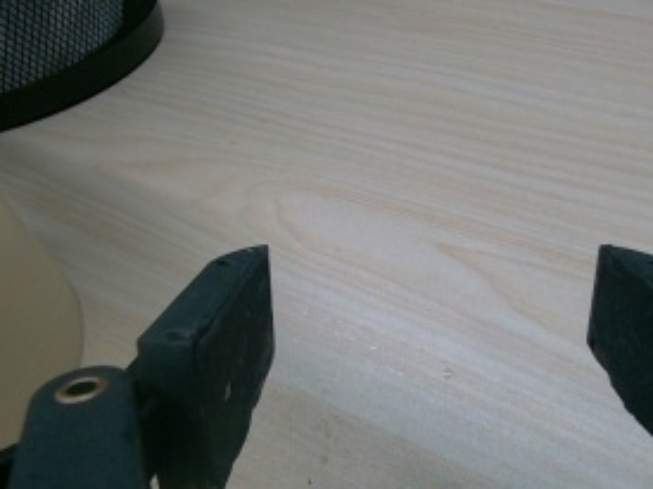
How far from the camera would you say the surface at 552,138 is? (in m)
0.220 meters
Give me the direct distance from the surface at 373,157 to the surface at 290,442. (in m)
0.126 meters
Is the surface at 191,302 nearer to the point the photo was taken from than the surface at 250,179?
Yes
